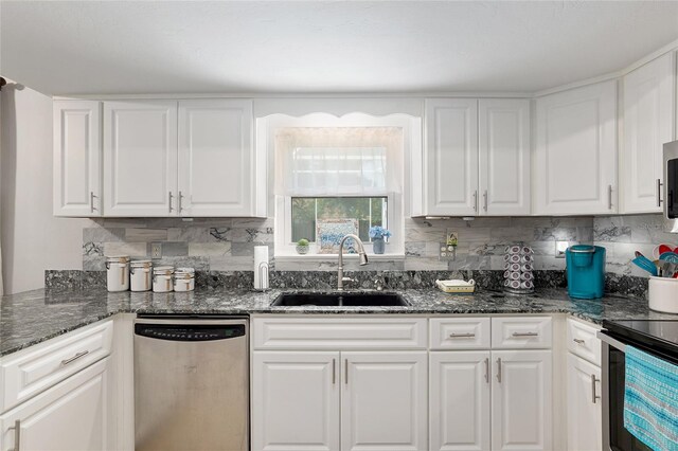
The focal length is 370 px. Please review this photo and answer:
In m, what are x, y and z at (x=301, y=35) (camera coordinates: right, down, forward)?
(-0.17, -0.84, 1.65)

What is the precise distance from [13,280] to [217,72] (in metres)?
2.12

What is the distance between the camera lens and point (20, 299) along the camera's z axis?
227cm

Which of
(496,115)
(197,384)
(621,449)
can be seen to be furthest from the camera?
(496,115)

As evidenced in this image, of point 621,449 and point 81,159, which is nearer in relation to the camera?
point 621,449

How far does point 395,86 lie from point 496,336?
152 centimetres

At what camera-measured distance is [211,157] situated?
2.35 metres

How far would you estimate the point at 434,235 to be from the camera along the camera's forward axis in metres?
2.64

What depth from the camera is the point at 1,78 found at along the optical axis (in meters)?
2.56

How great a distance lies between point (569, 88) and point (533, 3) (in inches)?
38.4

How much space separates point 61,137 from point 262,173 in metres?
1.25

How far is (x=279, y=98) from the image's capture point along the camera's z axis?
237cm

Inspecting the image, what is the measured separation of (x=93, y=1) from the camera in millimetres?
1428

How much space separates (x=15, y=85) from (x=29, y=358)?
2.20 metres

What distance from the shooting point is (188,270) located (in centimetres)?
247

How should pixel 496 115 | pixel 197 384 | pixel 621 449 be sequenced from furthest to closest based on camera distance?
pixel 496 115 > pixel 197 384 > pixel 621 449

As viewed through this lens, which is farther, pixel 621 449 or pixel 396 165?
pixel 396 165

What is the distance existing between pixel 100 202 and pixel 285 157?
1.23 m

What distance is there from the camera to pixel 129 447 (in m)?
1.94

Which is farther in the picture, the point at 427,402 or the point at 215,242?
the point at 215,242

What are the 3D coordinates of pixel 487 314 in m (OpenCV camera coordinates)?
(0.79, 0.47, 1.96)

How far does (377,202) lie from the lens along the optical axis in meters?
2.83

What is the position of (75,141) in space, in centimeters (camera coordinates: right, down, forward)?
(-166, -53, 234)
